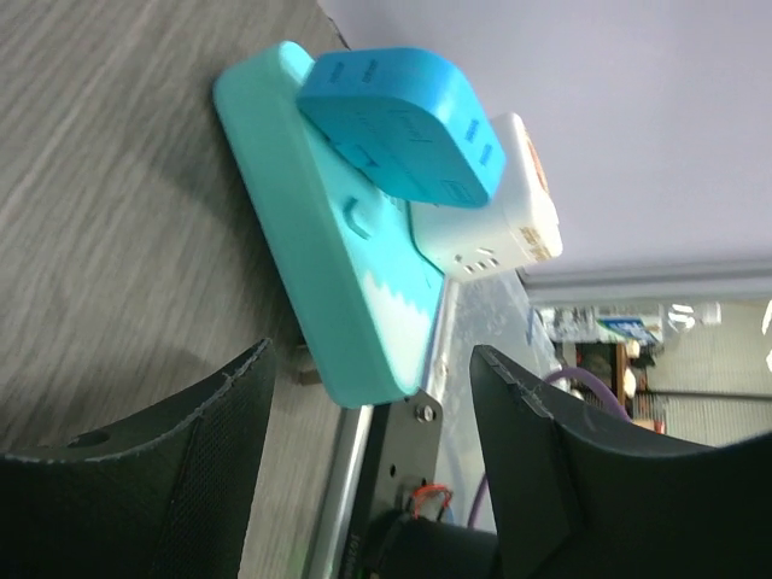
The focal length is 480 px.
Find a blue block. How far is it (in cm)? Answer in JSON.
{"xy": [398, 111], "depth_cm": 13.1}
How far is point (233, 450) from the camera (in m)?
0.102
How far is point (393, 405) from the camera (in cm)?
25.0
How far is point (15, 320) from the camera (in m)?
0.112
